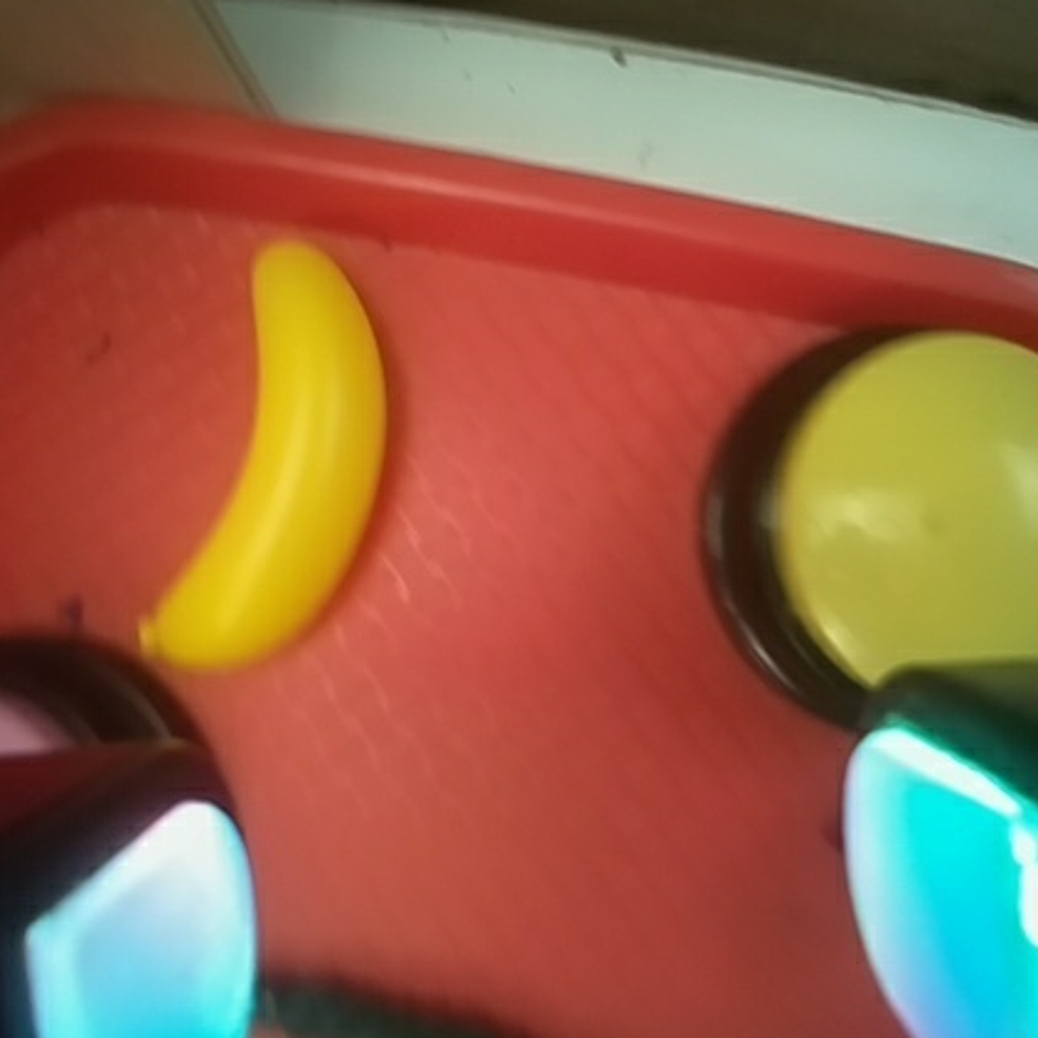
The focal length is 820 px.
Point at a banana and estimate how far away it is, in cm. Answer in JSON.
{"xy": [284, 480], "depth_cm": 15.3}
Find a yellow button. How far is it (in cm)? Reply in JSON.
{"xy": [955, 507], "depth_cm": 13.7}
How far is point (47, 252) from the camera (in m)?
0.17
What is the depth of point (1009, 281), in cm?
16.5
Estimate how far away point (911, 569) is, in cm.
13.7
